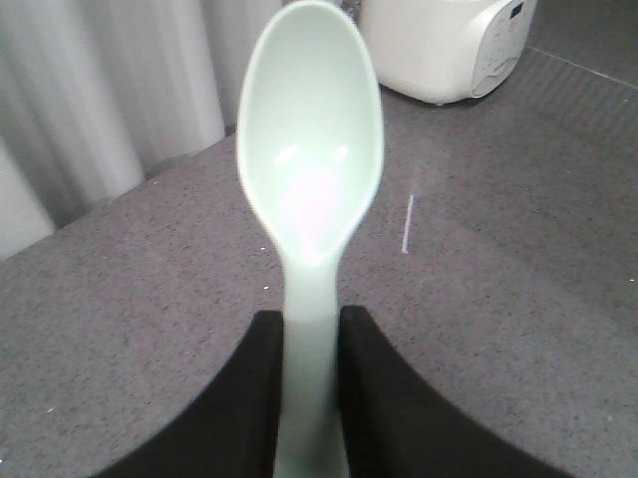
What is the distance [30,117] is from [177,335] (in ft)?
0.929

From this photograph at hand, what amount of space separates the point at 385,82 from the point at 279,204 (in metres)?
0.628

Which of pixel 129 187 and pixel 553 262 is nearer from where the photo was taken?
pixel 553 262

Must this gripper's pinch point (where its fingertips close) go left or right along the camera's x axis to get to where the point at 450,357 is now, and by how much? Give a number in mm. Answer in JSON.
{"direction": "right", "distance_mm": 132}

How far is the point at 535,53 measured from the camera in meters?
0.817

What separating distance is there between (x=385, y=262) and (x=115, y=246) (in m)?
0.311

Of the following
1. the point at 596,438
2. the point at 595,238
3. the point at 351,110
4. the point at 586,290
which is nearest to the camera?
the point at 351,110

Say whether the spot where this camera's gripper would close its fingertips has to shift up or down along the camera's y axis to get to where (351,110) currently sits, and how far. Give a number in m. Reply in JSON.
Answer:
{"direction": "up", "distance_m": 0.064}

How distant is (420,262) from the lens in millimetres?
538

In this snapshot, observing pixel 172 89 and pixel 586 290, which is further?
pixel 172 89

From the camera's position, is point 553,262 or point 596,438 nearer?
point 596,438

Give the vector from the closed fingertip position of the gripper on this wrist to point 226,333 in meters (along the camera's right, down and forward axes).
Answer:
(-0.080, 0.082, 0.371)

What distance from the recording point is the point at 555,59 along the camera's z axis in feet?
2.631

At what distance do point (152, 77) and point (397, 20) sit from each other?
32.1 centimetres

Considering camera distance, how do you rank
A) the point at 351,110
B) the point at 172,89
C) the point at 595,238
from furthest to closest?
the point at 172,89, the point at 595,238, the point at 351,110

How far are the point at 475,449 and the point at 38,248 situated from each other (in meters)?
0.617

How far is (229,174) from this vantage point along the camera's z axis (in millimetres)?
655

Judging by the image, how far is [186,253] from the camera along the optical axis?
0.565 m

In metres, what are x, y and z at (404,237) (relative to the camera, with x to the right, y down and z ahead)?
(0.110, 0.020, 0.563)

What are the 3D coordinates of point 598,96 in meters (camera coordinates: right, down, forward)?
(0.425, -0.181, 0.729)

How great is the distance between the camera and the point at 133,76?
59.0cm

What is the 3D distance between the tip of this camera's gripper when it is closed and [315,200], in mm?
42

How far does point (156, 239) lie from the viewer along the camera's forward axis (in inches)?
22.95

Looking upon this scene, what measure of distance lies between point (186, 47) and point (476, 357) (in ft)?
1.533

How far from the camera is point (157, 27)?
1.874ft

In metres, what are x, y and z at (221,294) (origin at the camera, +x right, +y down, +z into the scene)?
(-0.090, 0.079, 0.524)

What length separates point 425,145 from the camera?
0.673 m
